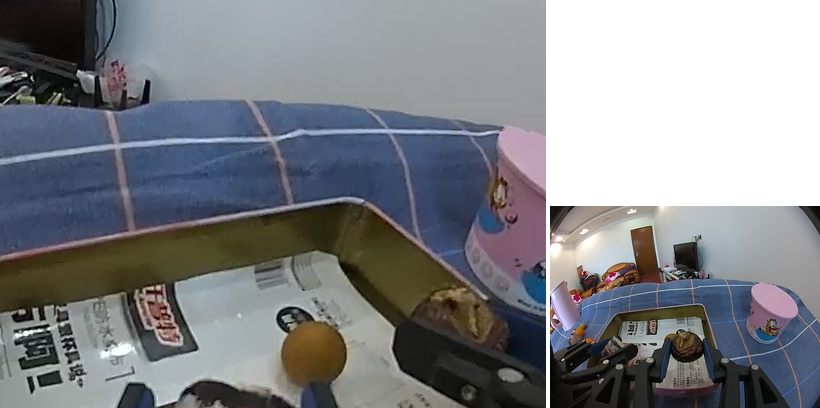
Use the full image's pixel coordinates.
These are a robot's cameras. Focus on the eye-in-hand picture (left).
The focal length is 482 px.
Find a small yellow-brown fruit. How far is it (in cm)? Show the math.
Location: (314, 354)
Edges: (280, 358), (346, 347)
Apparent size = √((346 - 280)² + (358 - 347)²) = 67 px
Physical size ≈ 2.7 cm
Distance = focal length × physical size / apparent size = 482 × 2.7 / 67 = 19.4 cm
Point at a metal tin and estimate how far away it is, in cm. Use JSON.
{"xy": [161, 240], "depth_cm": 19.9}
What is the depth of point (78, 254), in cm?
18.2
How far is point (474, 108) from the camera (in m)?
0.856
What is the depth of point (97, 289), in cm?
19.8
